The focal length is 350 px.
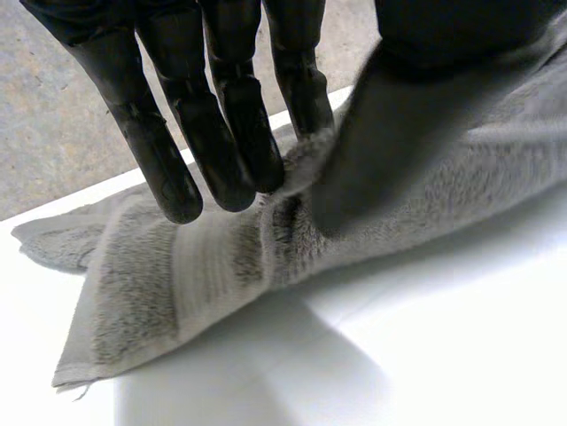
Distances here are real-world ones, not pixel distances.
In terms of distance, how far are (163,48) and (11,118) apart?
532mm

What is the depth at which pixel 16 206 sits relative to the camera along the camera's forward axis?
0.528 metres

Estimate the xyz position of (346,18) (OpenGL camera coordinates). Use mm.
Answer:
(134, 423, -738)

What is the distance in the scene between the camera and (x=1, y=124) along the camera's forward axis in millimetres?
496

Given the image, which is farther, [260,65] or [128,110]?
[260,65]

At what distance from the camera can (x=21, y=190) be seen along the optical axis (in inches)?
20.73

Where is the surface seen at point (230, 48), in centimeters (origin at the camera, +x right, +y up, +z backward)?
(-2.0, 6.3, -13.1)

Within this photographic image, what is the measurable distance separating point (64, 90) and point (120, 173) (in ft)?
0.484

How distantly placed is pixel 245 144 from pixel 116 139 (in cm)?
52.8

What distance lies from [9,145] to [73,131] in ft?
0.284

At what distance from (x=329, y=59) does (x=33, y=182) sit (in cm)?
59.9

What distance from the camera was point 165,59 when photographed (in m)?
0.117

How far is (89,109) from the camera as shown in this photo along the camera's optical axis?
1.789 ft

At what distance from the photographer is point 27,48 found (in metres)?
0.489

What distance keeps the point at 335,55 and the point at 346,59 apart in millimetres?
34

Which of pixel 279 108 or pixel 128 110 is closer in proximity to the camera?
pixel 128 110

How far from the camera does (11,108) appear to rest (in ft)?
1.630

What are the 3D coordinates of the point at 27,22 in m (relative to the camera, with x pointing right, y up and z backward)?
(-0.358, 0.270, -0.483)

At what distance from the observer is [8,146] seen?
0.506 meters

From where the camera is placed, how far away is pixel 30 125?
0.513 m
